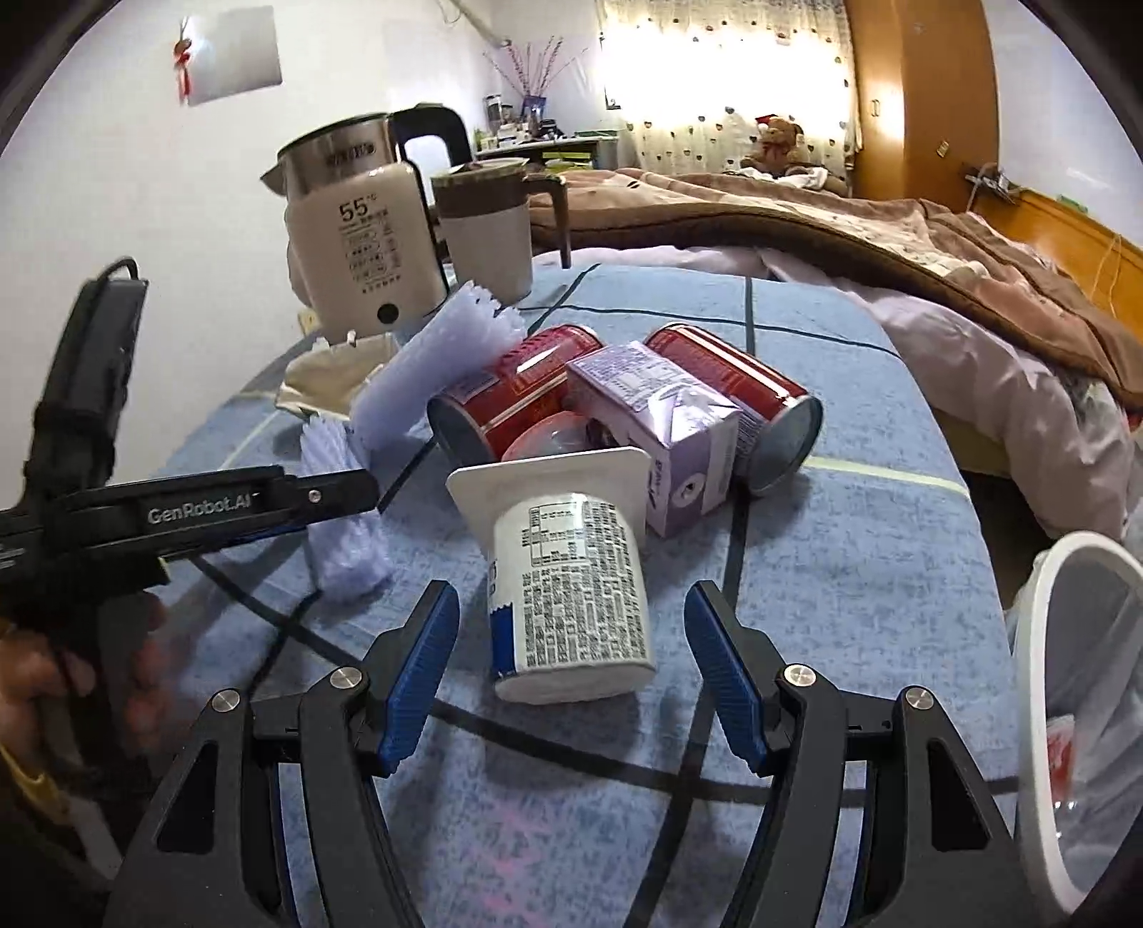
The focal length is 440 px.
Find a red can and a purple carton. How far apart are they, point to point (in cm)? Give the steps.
Red can: pixel (779, 427), depth ≈ 15.4 cm
Purple carton: pixel (661, 410), depth ≈ 14.8 cm
Offset across the image ≈ 4.9 cm
Depth offset = 15.4 − 14.8 = 0.6 cm
Straight-line distance = √(offset across the image² + depth offset²) = √(4.9² + 0.6²) = 4.9 cm
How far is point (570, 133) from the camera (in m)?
2.027
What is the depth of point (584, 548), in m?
0.117
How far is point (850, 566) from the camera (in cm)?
14.9
